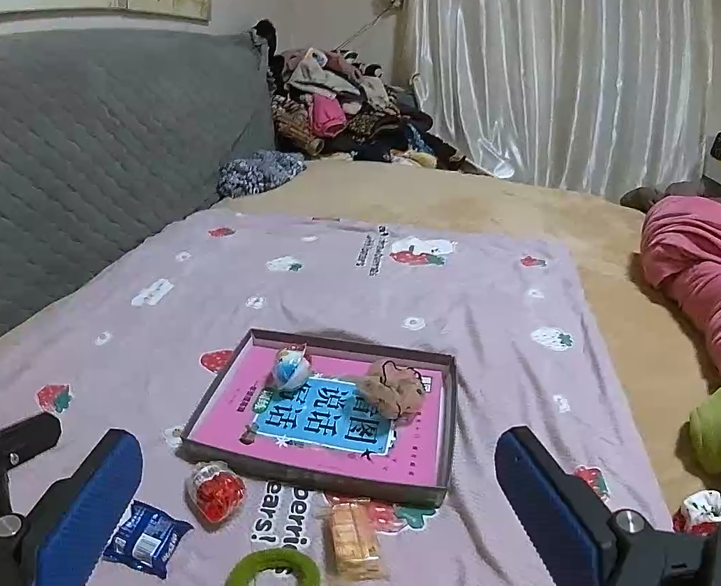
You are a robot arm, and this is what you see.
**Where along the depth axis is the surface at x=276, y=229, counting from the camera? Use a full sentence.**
The distance between the lens and the surface at x=276, y=229 is 103.3 cm.

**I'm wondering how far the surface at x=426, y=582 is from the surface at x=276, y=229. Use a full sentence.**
The direct distance between the surface at x=276, y=229 and the surface at x=426, y=582 works out to 86.5 cm.

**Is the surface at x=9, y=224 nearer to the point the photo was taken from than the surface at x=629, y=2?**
Yes

